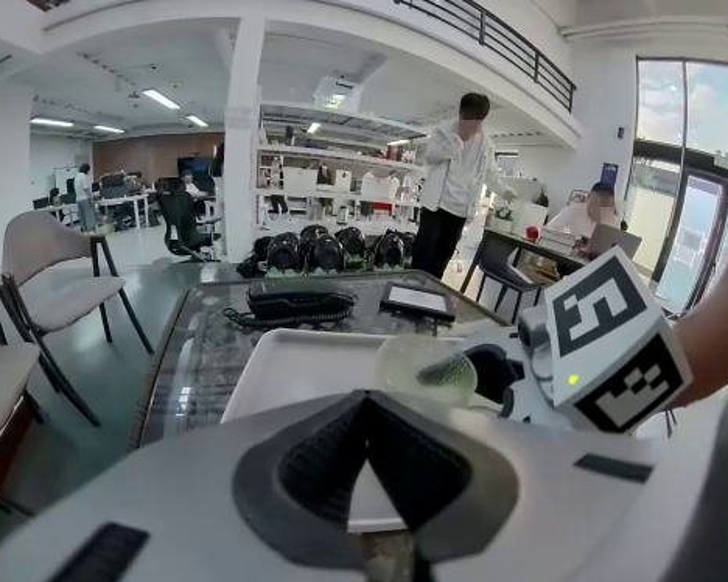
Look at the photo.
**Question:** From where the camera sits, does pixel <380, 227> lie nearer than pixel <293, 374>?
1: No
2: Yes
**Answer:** 1

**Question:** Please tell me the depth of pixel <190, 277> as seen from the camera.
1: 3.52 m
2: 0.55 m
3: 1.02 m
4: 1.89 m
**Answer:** 4

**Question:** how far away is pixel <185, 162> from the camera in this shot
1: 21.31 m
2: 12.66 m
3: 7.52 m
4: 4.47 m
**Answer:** 4

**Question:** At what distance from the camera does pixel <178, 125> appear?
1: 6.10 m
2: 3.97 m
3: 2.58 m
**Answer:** 2

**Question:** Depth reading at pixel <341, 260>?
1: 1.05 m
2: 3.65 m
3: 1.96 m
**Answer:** 3

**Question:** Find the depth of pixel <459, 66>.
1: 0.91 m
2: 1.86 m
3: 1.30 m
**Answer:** 2

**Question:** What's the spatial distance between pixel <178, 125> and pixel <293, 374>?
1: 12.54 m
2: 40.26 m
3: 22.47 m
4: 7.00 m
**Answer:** 4

